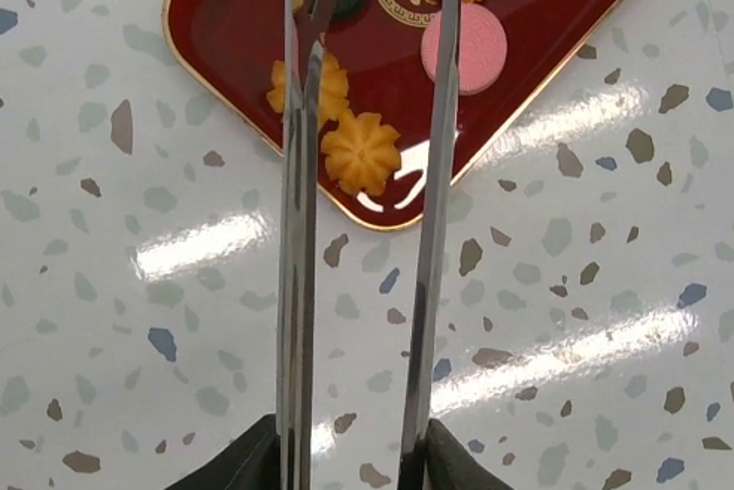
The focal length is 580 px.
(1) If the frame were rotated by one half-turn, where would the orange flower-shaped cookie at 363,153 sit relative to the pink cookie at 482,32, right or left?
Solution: right
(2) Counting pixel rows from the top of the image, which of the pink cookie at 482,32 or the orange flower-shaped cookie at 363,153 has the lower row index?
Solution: the pink cookie
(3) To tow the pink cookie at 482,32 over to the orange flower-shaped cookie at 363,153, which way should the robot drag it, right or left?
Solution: left
